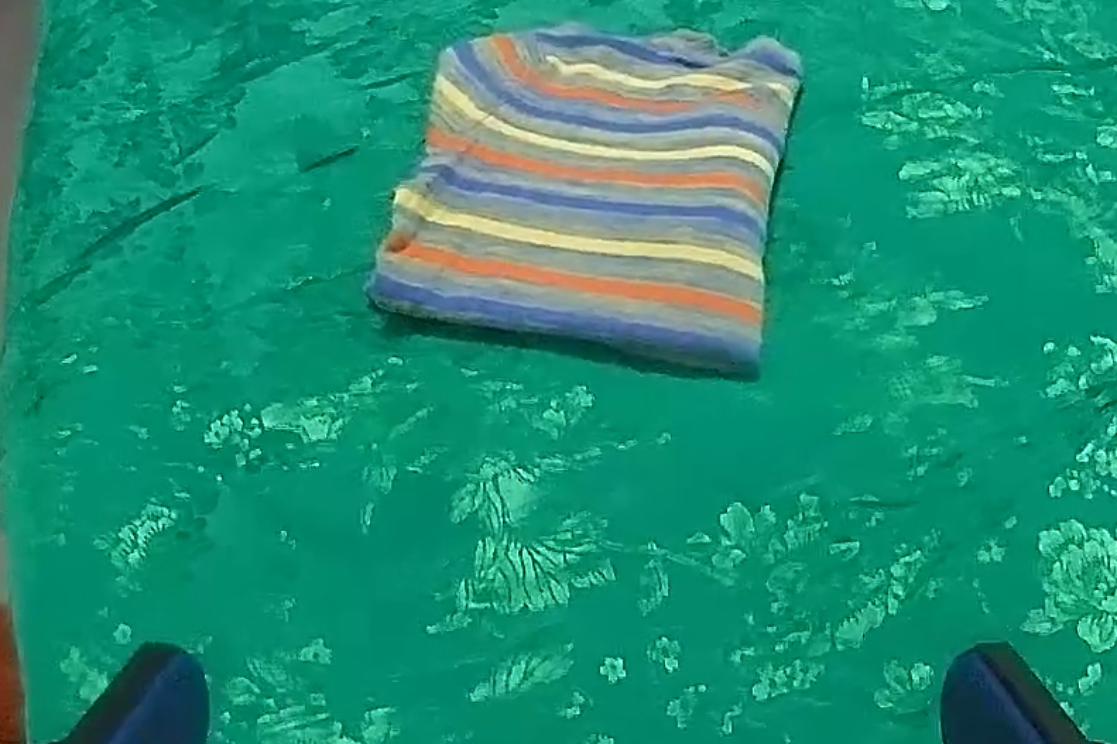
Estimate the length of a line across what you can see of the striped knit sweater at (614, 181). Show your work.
Physical size ≈ 19.5 cm
Edge pixels: (425, 149), (767, 208)
Size in the image = √((767 - 425)² + (208 - 149)²) = 347 px
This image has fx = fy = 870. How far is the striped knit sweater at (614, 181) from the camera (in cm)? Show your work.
Distance from the camera = focal length · physical size / size in the image = 870 · 19.5 / 347 = 48.9 cm
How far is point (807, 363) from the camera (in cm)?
39.7
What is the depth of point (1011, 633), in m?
0.30
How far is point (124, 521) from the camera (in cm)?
34.8
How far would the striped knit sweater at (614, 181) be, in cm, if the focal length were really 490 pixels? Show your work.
Distance from the camera = focal length · physical size / size in the image = 490 · 19.5 / 347 = 27.5 cm
